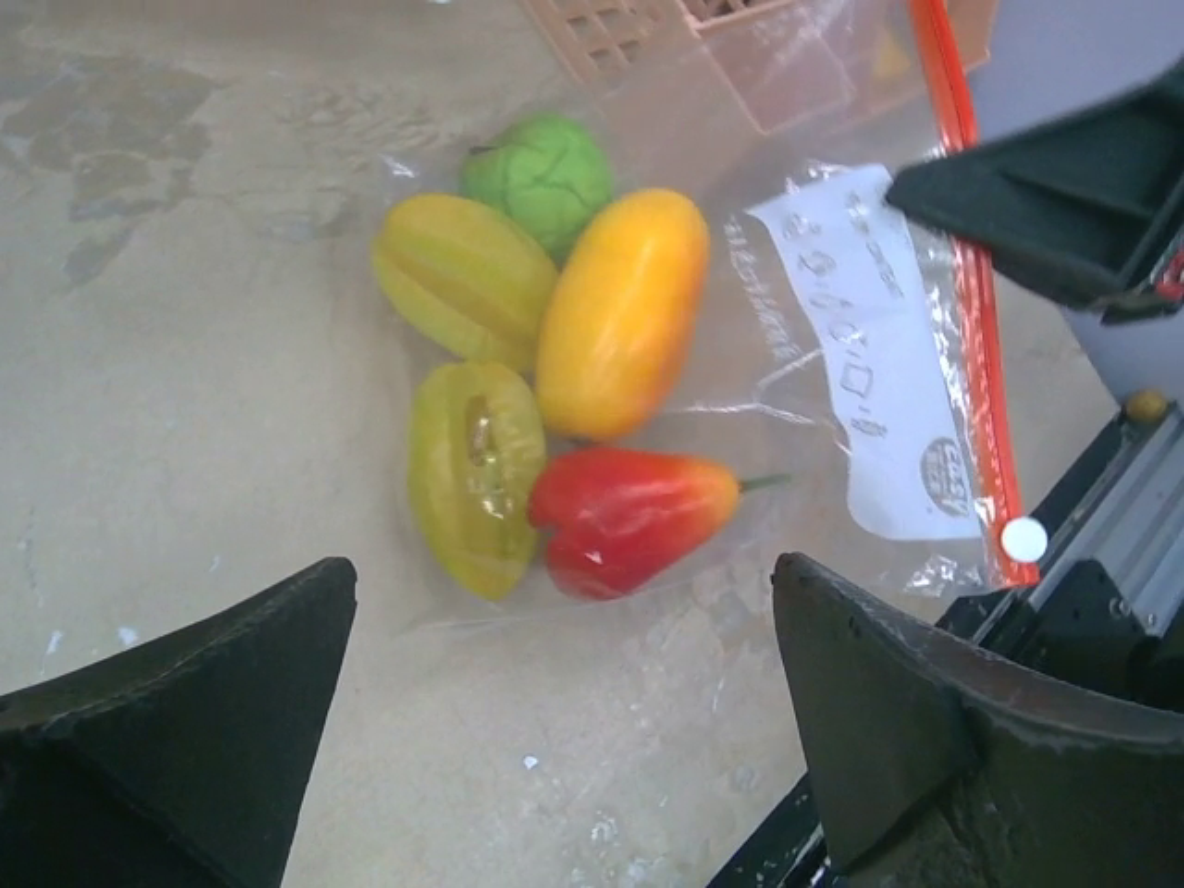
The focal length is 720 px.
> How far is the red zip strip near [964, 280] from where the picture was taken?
Approximately 252 millimetres.
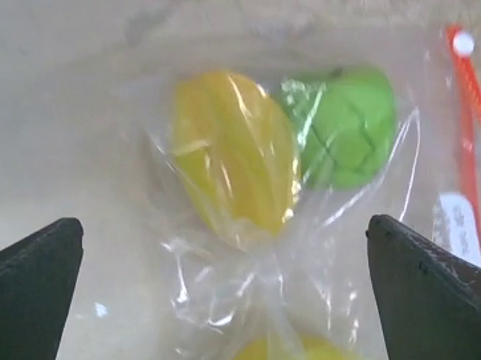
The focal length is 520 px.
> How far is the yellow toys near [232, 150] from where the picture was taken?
Approximately 241 millimetres.
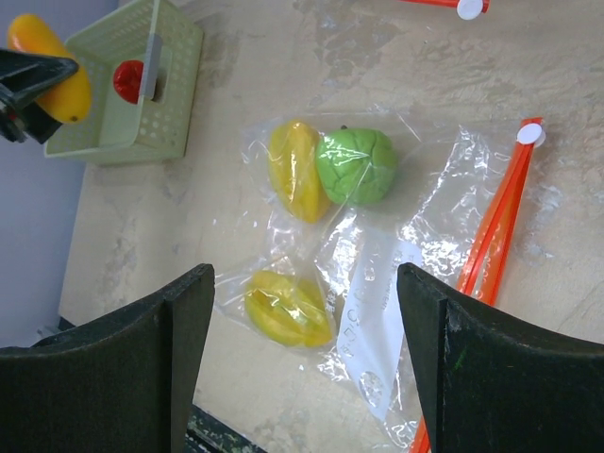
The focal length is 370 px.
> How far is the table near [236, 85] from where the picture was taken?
Approximately 478 millimetres.
